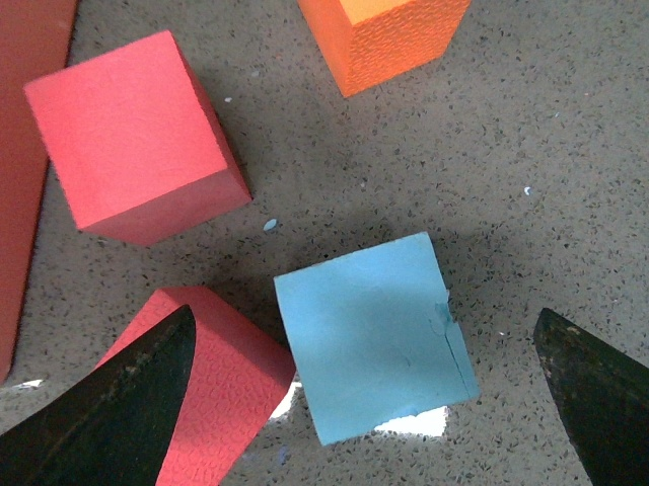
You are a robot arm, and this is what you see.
Input: What's the length of the vector from the surface at 15,185 to the surface at 392,316? Answer in inches.
Output: 6.9
Input: Along the viewing direction, how far away is the surface at 225,232? Answer in inches.
Output: 7.9
Input: what depth is the surface at 169,169 at
Answer in inches.
Output: 5.6
Input: Looking at this photo, what's the depth of the surface at 392,316? Answer in inches.
Output: 5.5
Input: How much is the distance from the surface at 225,232 to the surface at 283,259? Answer in inches.
Output: 1.2
Input: how far away is the surface at 265,141 from the camera in this shot
Answer in inches.
Output: 8.1
Input: Tell me the distance from the camera to the surface at 283,259. Answer in inches.
Output: 7.8
Input: Say the depth of the surface at 234,131. Answer in inches.
Output: 8.1
